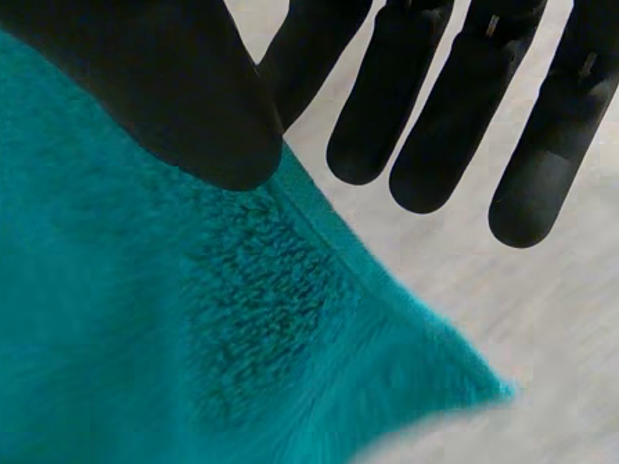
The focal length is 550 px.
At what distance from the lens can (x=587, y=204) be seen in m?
0.51

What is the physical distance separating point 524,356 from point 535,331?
0.089 feet

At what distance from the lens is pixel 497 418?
20.75 inches

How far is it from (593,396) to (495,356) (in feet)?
0.34

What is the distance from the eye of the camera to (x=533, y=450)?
524 mm

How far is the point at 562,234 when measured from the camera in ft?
1.70

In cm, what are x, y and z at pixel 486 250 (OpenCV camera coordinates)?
(17.6, 1.8, 52.9)

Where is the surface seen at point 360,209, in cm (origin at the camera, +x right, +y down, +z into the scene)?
(5.1, -2.2, 54.1)

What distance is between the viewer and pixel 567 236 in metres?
0.52

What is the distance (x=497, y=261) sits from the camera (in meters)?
0.53

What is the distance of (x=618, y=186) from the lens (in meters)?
0.51

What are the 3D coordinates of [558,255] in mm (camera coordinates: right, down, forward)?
(245, 23, 518)

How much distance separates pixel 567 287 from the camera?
51.8cm

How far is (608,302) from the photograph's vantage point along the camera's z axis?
1.683 ft
